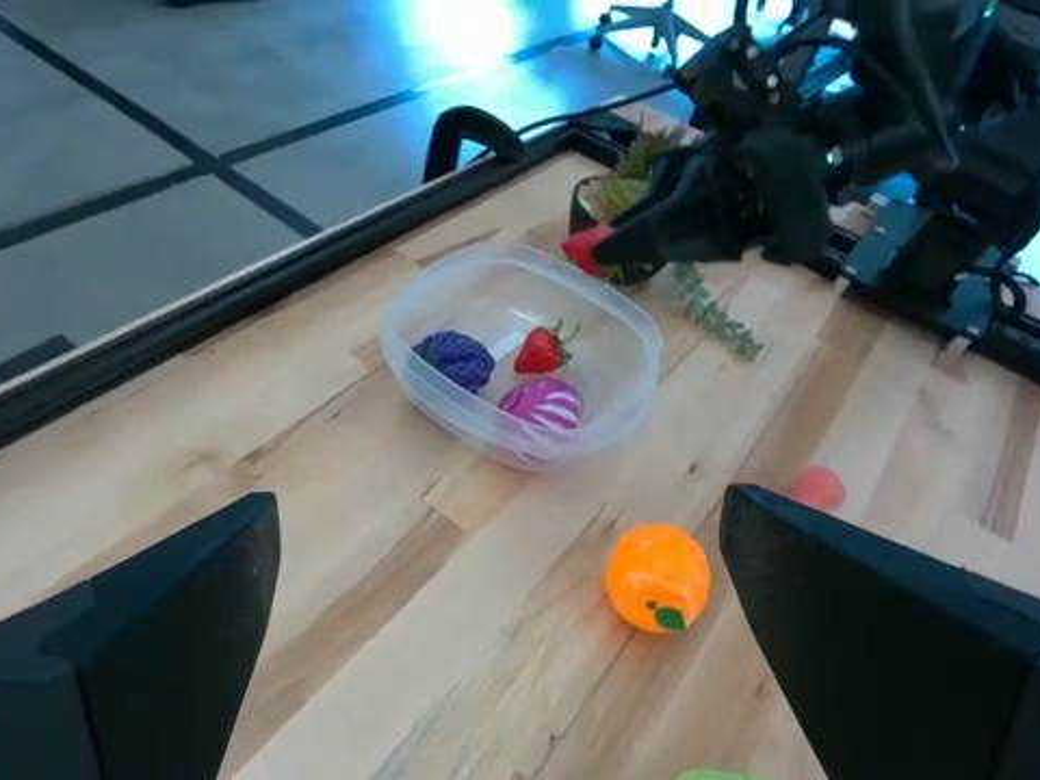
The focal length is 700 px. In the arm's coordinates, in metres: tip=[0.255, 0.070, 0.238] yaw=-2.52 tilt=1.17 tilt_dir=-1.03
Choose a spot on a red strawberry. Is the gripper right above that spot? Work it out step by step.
Red strawberry: pixel (547, 349)
Spot straight below the gripper: below the picture
Error right in the picture ~ 0.106 m
Error up in the picture ~ 0.301 m
Picture right, in the arm's axes = (cos(yaw), sin(yaw)) = (cos(-2.52), sin(-2.52)) = (-0.813, -0.582)
Picture up, in the arm's axes = (-sin(yaw), cos(yaw)) = (0.582, -0.813)
Move = error right * picture right + error up * picture up = 0.106 * (-0.813, -0.582) + 0.301 * (0.582, -0.813) = (0.089, -0.306) m
Goal = tip + move = (0.255, 0.070) + (0.089, -0.306) = (0.344, -0.236) m
Length of the move = sqrt(0.089**2 + (-0.306)**2) = 0.319 m
Lined up (within 0.02 m)? 0.319 >= 0.02, so no
